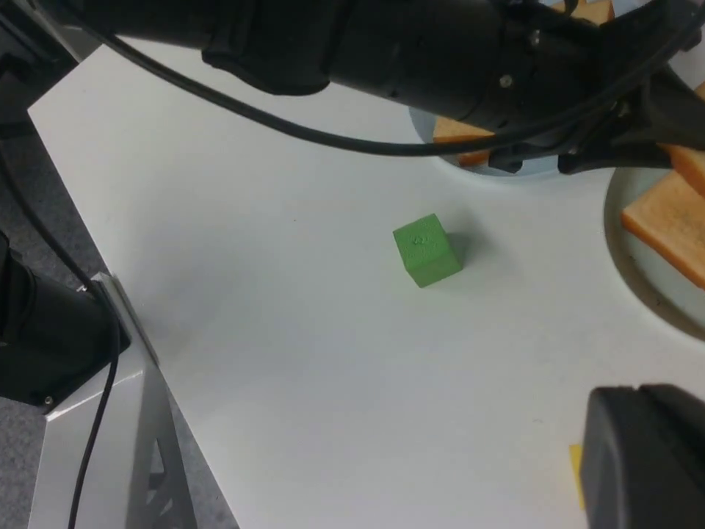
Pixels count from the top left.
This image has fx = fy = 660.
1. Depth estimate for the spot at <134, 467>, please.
Roughly 0.570 meters.
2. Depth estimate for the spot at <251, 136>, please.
Roughly 0.635 meters.
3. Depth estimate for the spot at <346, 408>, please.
Roughly 0.485 meters.
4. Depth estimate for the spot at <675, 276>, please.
Roughly 0.430 meters.
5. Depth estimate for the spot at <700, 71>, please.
Roughly 0.488 meters.
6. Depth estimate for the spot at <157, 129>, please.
Roughly 0.689 meters.
